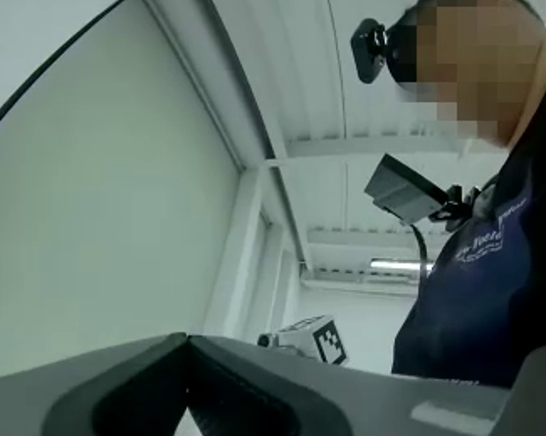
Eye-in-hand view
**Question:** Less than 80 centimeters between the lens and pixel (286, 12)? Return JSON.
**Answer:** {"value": false}

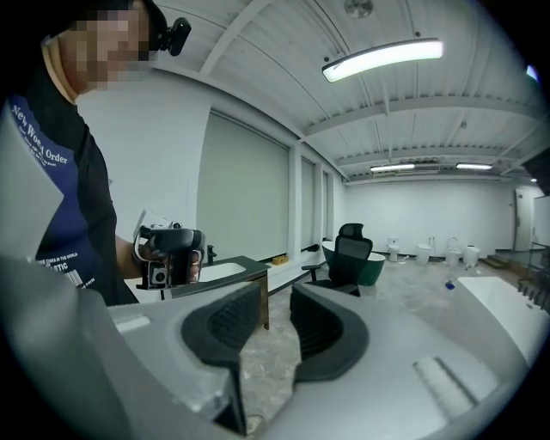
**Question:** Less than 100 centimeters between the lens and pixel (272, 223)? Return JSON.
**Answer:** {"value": false}

